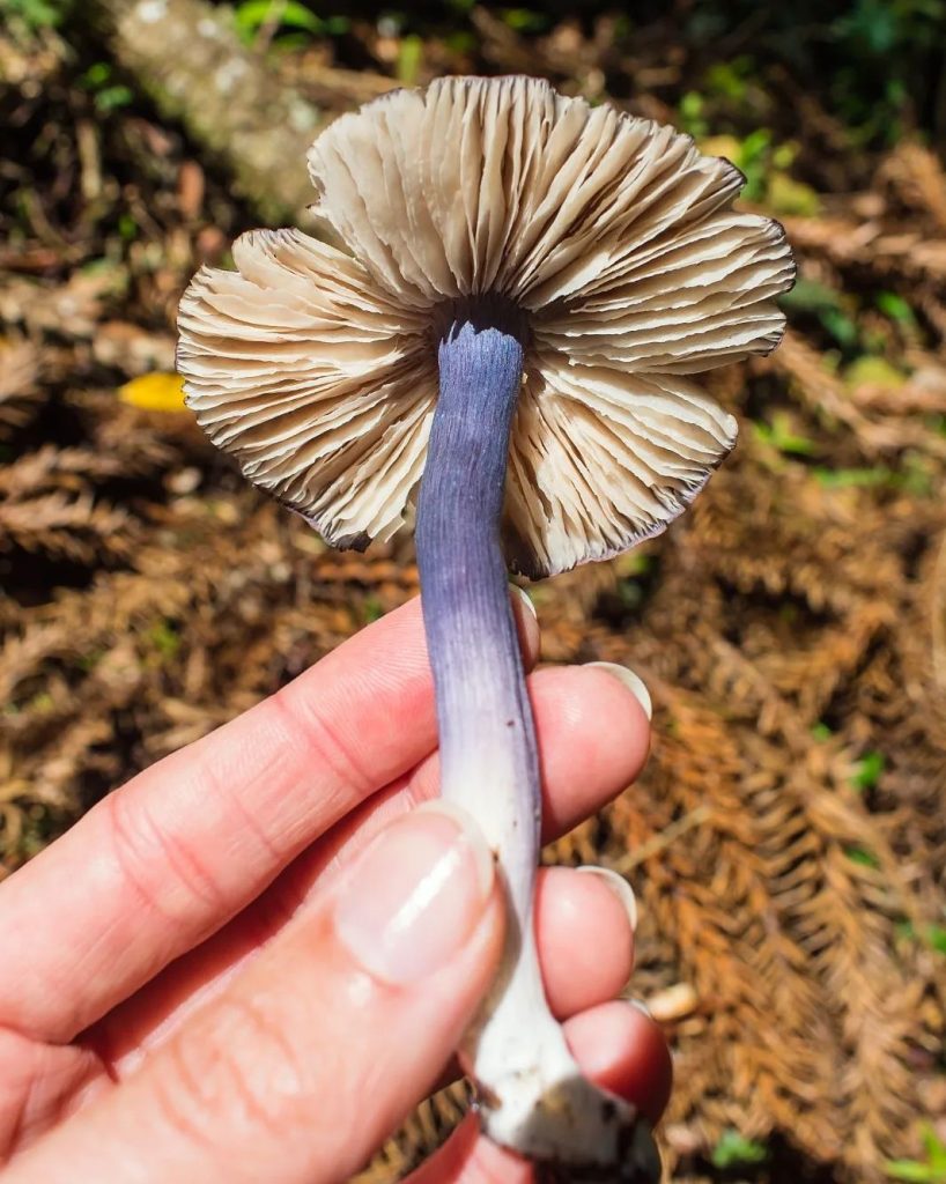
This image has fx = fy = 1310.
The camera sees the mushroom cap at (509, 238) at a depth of 5 inches.
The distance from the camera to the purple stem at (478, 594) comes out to 5 inches.
